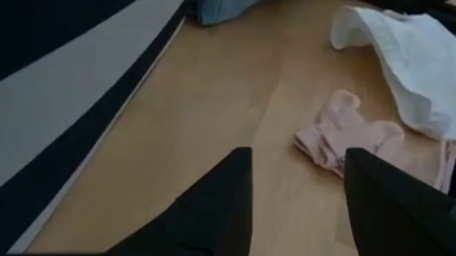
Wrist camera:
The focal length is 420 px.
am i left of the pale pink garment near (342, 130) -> yes
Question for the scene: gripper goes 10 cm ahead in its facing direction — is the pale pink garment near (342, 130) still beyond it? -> yes
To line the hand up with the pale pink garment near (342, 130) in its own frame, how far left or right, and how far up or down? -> 6.7 cm to the right; 11.8 cm down
